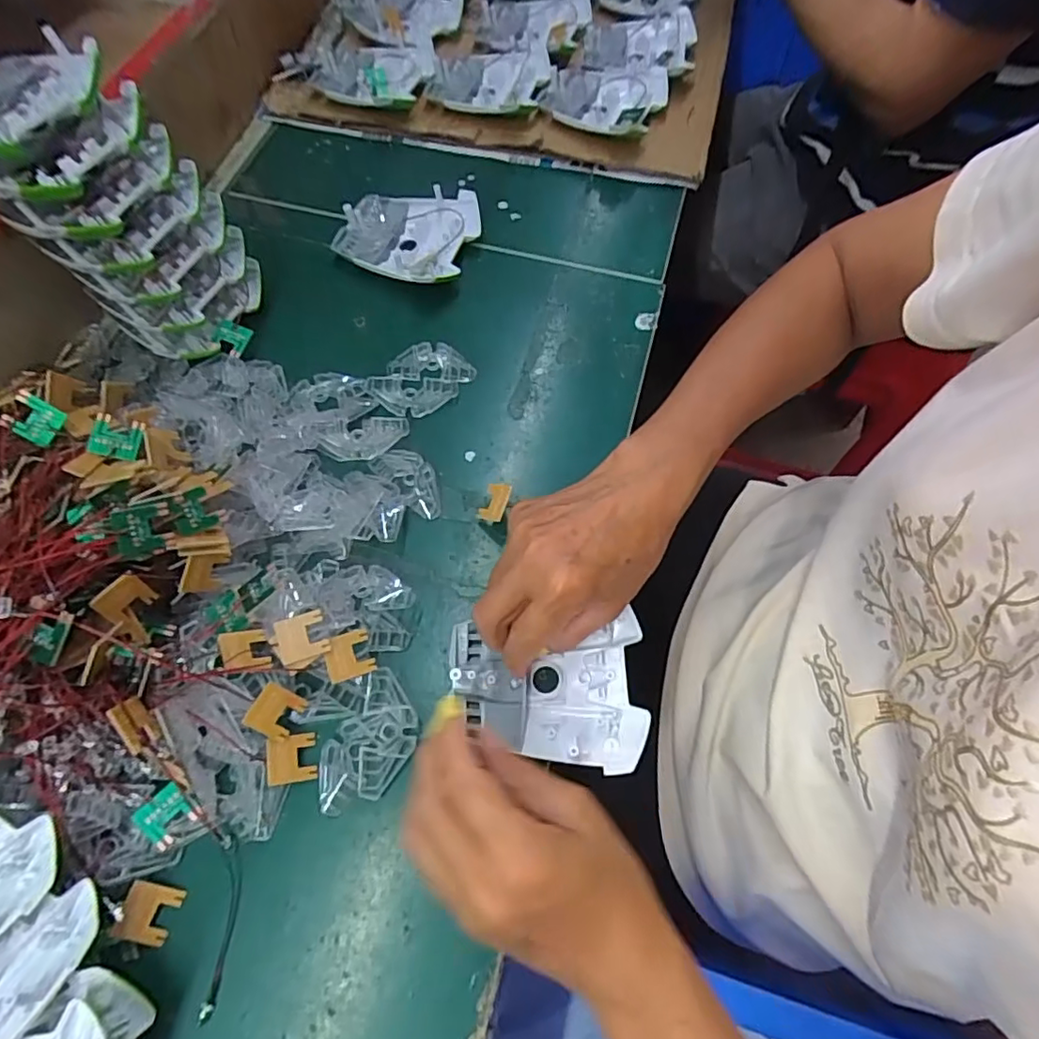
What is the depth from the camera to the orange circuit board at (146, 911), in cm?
29.5
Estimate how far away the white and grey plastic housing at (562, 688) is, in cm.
33.2
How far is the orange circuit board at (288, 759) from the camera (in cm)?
32.2
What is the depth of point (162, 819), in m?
0.302
